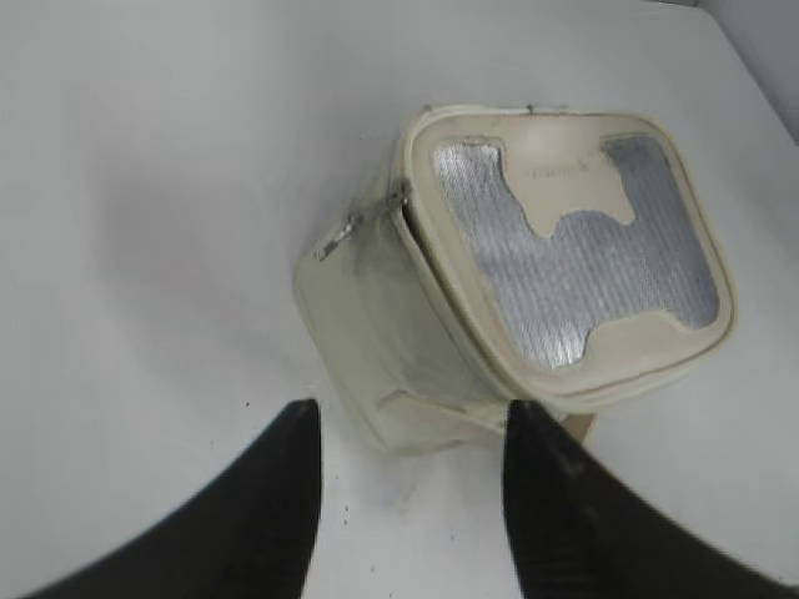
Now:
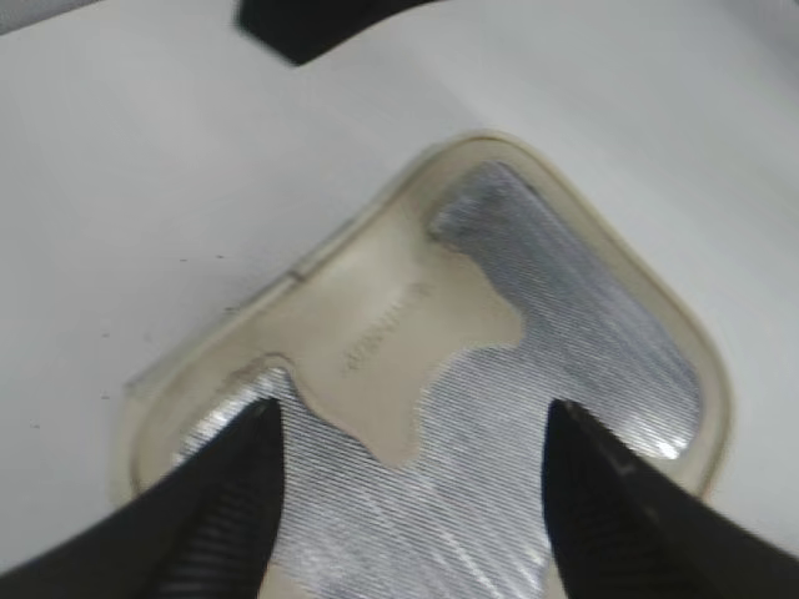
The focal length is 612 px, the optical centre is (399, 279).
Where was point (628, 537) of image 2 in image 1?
on the gripper
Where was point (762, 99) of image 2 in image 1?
[760, 217]
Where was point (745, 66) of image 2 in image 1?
[754, 191]
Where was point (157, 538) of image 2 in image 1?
on the gripper
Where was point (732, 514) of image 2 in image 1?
[671, 464]
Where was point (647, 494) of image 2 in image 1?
on the gripper
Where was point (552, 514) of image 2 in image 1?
on the gripper
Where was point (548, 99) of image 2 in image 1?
hidden
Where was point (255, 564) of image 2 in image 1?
on the gripper
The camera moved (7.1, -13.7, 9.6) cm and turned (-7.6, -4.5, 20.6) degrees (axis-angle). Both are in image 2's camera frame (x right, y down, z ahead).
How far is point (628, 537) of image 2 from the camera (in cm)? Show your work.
Same point in image 1: it moves with the camera, so can't triangulate
Depth ~ 8.1 cm
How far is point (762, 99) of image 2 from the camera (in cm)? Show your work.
Same point in image 1: (760, 217)
Lens distortion: small
Corrected for the turn = (760, 217) rotated by (7.6, 4.5, -20.6) degrees = (777, -15)
Disparity in y = -15 - 99 = -114 px
Pixels from centre = -15 - 279 = -294 px
Depth = (focal length * move down - pixels from centre * move ahead) / disparity = (612 * (-13.7) - (-294) * 9.6) / (-114) = (-8384.4 - (-2822.4)) / (-114) = -5562 / (-114) = 48.8 cm
